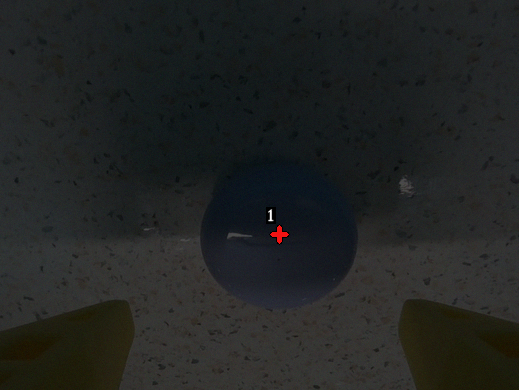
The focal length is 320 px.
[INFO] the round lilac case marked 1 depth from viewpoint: 0.094 m
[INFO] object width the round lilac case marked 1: 0.049 m
